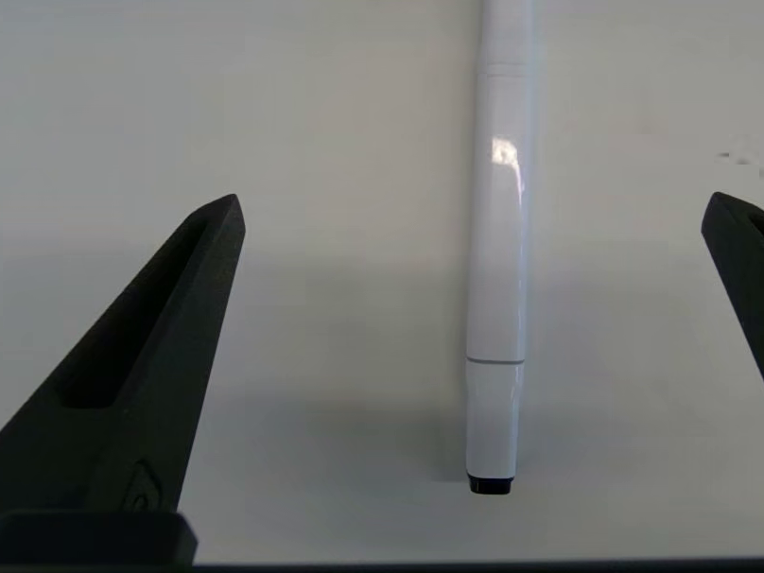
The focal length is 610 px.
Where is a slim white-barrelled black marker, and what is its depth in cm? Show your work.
Pixel: (501, 213)
Opposite edges: (470, 214), (529, 215)
Span in pixels = sqrt((529 - 470)^2 + (215 - 214)^2) = 59 px
Physical span ≈ 1.7 cm
Depth = focal length * physical span / span in pixels = 610 * 1.7 / 59 = 17.6 cm
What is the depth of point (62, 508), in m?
0.060
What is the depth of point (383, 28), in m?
0.186
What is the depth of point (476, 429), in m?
0.167
